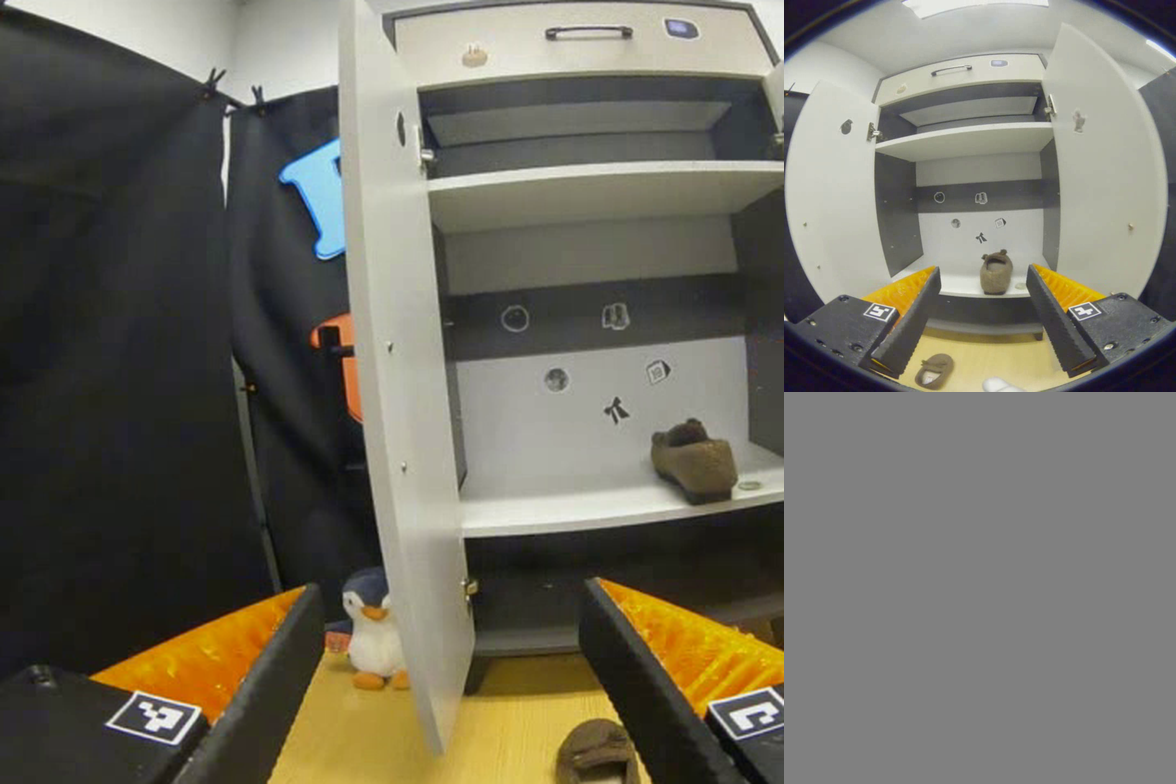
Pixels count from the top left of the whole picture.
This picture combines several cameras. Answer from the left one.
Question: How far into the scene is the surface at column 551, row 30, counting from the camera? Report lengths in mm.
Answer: 473 mm

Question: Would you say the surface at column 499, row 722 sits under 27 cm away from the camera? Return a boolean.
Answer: False

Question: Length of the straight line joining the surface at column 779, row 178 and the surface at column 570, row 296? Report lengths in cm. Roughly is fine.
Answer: 39 cm

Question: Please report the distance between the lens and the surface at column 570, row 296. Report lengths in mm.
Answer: 771 mm

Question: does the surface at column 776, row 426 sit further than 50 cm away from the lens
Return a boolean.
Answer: True

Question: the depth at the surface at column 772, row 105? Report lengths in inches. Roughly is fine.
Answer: 16 in

